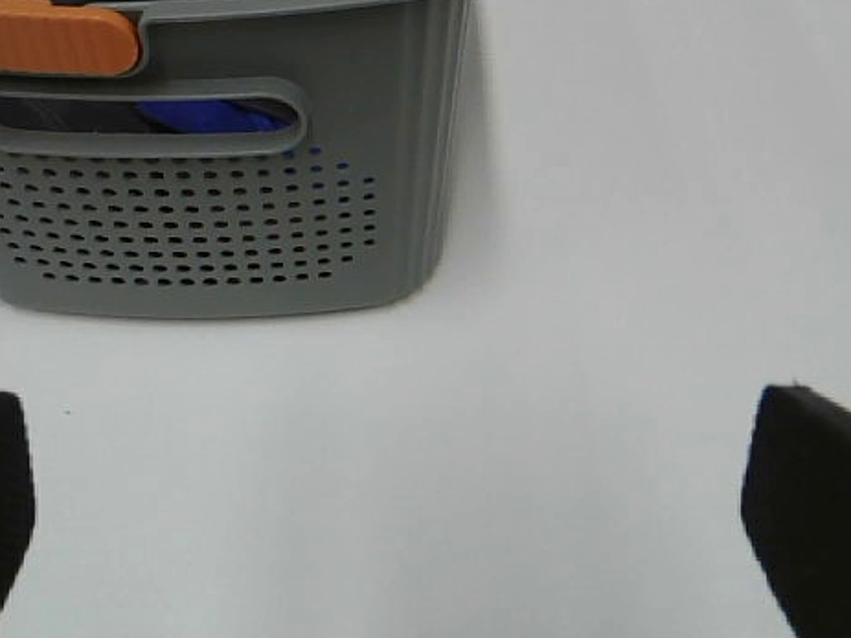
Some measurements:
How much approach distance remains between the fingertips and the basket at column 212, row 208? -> About 9.6 inches, forward only.
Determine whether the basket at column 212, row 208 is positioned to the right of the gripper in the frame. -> No.
